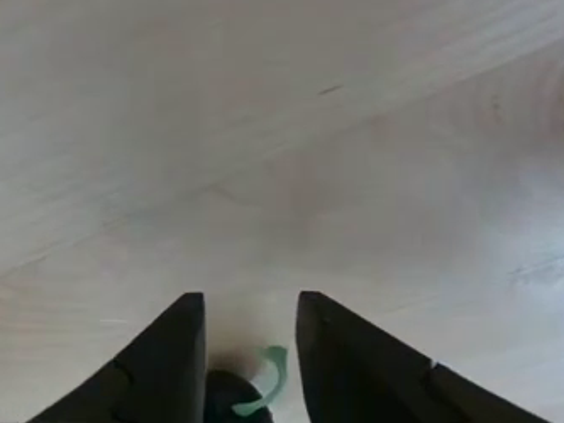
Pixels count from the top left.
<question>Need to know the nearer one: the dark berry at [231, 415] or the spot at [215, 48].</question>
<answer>the spot at [215, 48]</answer>
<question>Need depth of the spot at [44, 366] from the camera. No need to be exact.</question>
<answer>13 centimetres</answer>
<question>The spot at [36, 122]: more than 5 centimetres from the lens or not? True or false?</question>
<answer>true</answer>
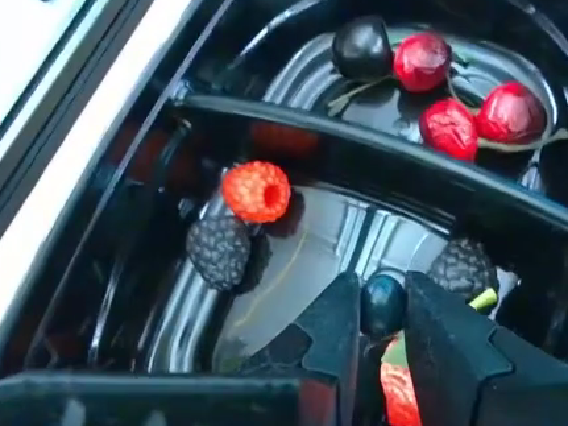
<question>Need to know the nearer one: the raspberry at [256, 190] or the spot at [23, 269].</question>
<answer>the raspberry at [256, 190]</answer>
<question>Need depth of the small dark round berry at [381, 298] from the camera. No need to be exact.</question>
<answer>10 centimetres</answer>
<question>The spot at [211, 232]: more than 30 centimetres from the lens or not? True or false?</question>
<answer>false</answer>
